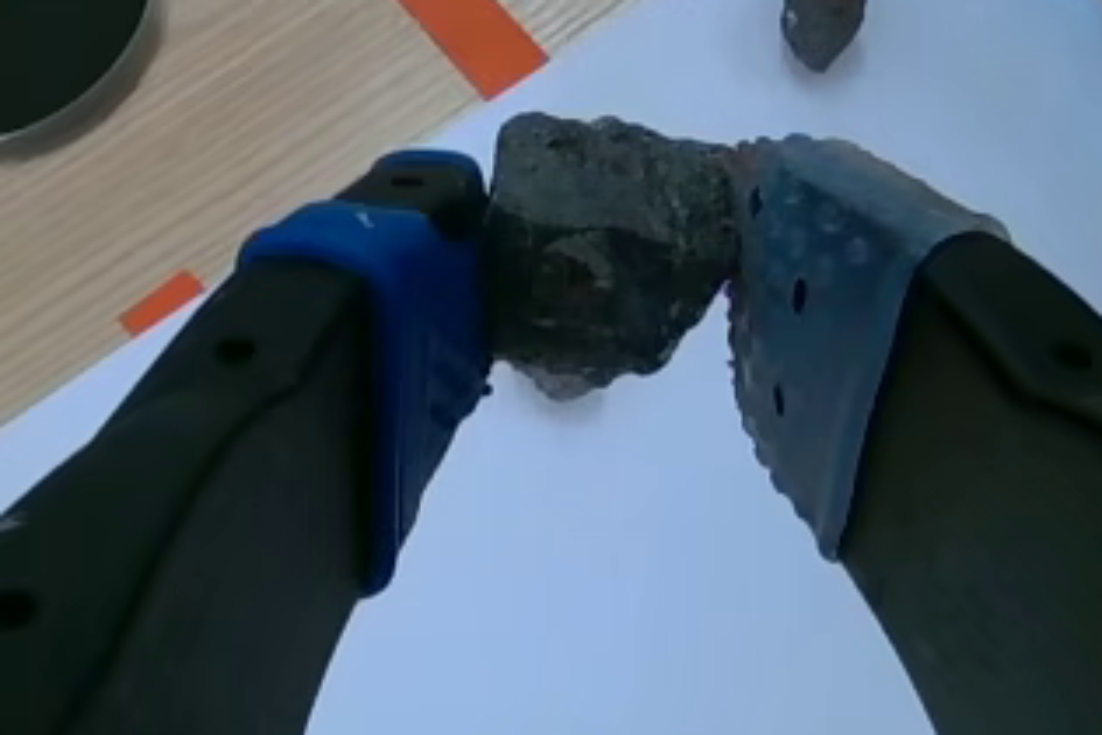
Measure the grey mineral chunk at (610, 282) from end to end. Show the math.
True size ~ 2.5 cm
Endpoints: (610, 120), (610, 379)
Size in pixels = 379 - 120 = 259 px
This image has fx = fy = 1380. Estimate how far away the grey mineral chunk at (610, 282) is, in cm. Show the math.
Distance = focal length * true size / size in pixels = 1380 * 2.5 / 259 = 13.3 cm
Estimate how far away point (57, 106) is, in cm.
33.9
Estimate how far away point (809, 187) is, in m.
0.12
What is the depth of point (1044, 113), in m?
0.32
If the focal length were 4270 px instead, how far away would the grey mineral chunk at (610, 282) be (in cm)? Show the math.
Distance = focal length * true size / size in pixels = 4270 * 2.5 / 259 = 41.2 cm
